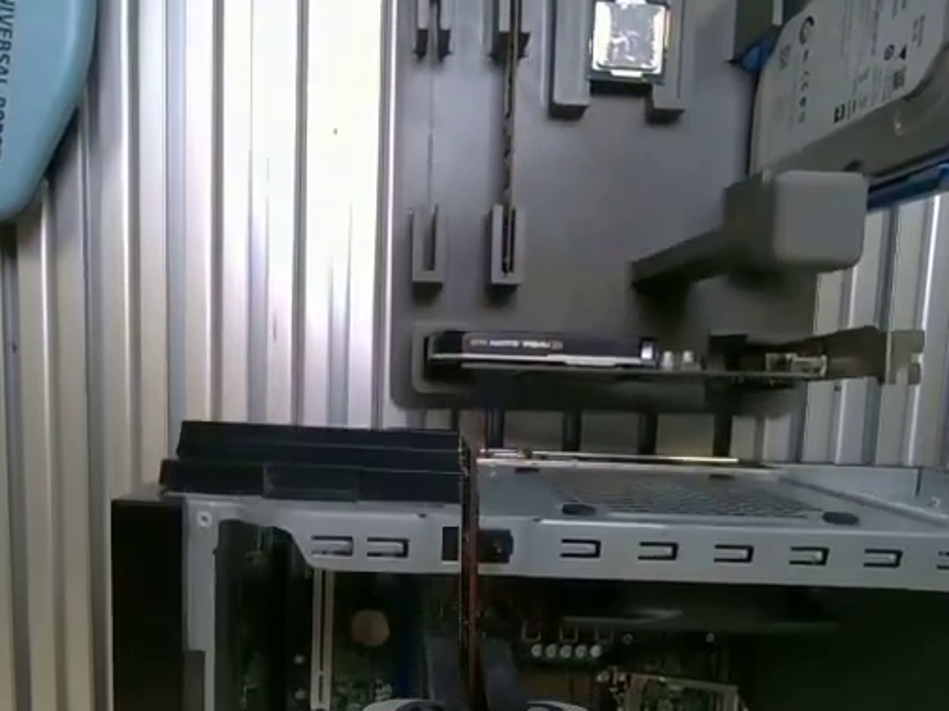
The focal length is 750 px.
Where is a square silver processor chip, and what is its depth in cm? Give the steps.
Position in the image: (641, 38)
Endpoints: (592, 40), (667, 40)
Span in the image = 667 - 592 = 75 px
Physical span: about 3.5 cm
Depth = focal length * physical span / span in the image = 750 * 3.5 / 75 = 35.0 cm
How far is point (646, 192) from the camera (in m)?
0.356
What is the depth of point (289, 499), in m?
0.217
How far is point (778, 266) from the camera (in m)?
0.233
